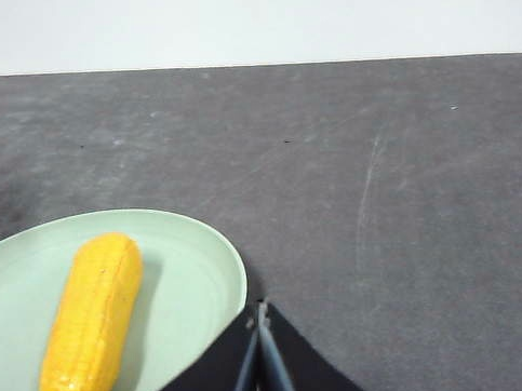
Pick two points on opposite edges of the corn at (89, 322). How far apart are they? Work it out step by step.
Actual size: about 3.9 cm
Edges: (56, 314), (127, 332)
Size in the image = sqrt((127 - 56)^2 + (332 - 314)^2) = 73 px
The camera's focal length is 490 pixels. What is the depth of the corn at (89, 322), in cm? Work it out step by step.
Distance = focal length * actual size / size in the image = 490 * 3.9 / 73 = 26.2 cm
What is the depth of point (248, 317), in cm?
11.8
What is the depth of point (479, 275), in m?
0.316
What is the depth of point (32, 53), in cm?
77.3
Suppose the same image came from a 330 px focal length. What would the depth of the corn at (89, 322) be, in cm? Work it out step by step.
Distance = focal length * actual size / size in the image = 330 * 3.9 / 73 = 17.6 cm
